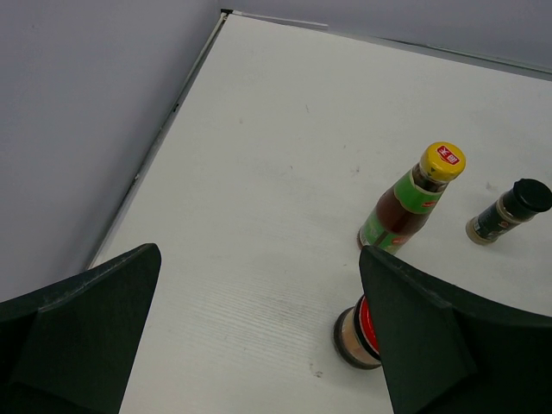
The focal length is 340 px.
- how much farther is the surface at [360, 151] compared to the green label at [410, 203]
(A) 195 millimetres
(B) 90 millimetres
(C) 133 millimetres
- A
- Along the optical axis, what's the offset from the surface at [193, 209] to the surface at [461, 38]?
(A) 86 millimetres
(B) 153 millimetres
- B
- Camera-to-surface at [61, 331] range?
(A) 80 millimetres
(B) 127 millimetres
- A
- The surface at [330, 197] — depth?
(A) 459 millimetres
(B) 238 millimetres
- A
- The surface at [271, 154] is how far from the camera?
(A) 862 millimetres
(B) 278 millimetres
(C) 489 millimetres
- C
